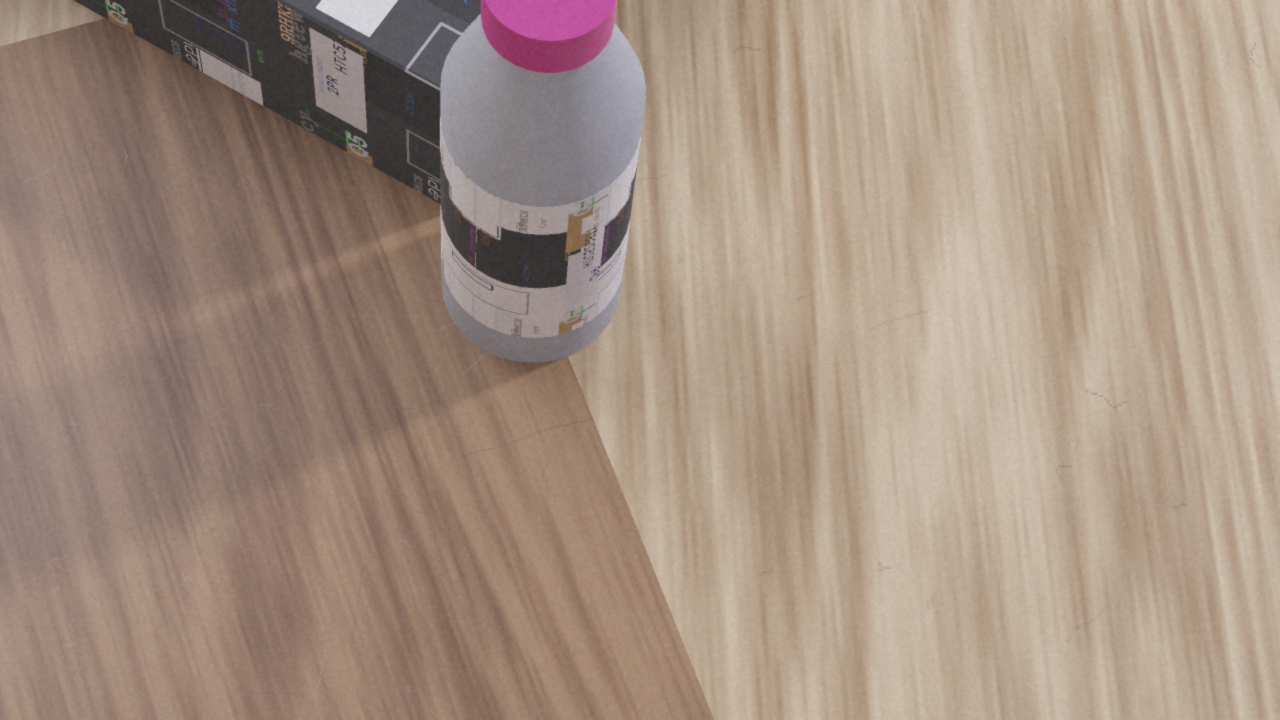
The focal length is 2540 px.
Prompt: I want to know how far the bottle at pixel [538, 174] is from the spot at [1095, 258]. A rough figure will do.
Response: 19cm

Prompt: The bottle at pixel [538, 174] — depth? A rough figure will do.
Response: 58cm

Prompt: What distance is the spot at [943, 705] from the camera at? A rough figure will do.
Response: 64cm

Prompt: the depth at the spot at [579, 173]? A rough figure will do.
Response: 59cm

